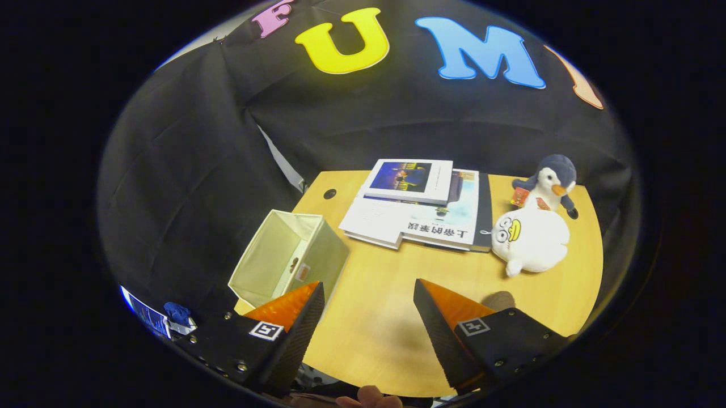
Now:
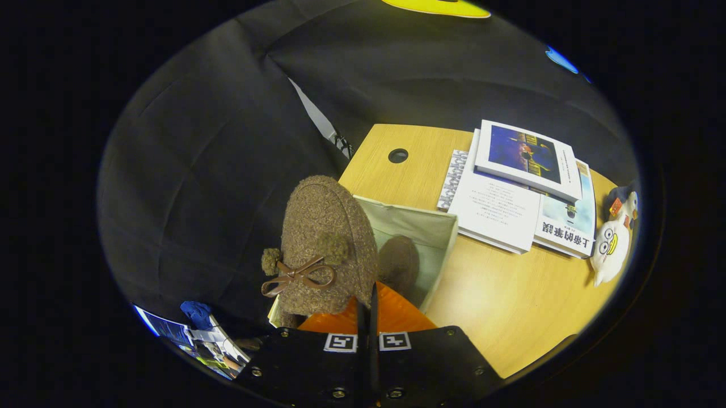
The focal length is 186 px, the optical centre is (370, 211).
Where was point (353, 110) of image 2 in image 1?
[309, 160]
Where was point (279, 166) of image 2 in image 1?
[253, 203]
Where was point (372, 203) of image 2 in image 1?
[288, 214]
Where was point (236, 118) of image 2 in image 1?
[224, 162]
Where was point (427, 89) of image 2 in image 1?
[351, 142]
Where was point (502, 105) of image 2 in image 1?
[404, 144]
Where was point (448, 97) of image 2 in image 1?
[365, 146]
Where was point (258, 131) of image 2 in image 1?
[239, 175]
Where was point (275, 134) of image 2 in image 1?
[251, 178]
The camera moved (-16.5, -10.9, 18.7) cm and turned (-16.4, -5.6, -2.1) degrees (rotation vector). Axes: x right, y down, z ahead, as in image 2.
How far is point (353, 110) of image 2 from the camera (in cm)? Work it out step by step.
In image 1: (309, 160)
Lens distortion: too large to triangulate
Depth by eye ≈ 63.8 cm
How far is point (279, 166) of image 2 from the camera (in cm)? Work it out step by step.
In image 1: (253, 203)
Lens distortion: too large to triangulate
Depth by eye ≈ 71.4 cm
